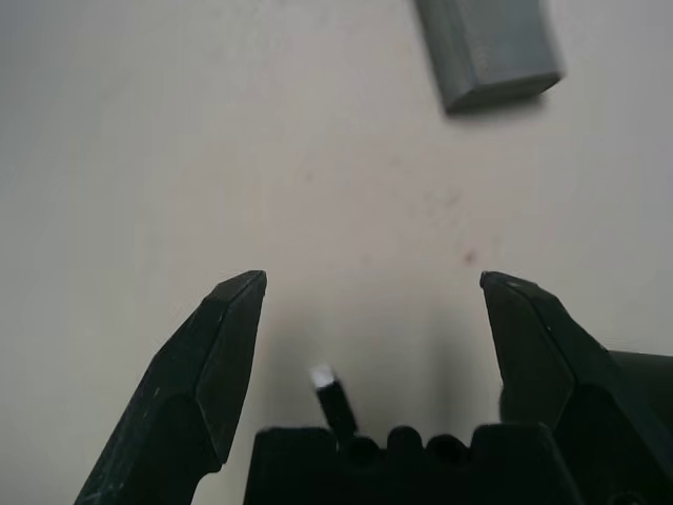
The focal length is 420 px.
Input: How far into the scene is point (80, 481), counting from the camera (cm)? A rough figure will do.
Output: Point (80, 481) sits about 16cm away.
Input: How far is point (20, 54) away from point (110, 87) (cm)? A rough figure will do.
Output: ~4cm
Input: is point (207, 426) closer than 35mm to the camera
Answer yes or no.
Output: no
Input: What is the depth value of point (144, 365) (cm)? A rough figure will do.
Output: Point (144, 365) sits about 17cm away.
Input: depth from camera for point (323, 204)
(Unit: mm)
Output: I'd say 191mm.
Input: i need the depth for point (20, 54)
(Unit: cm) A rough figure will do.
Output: Its depth is about 17cm.
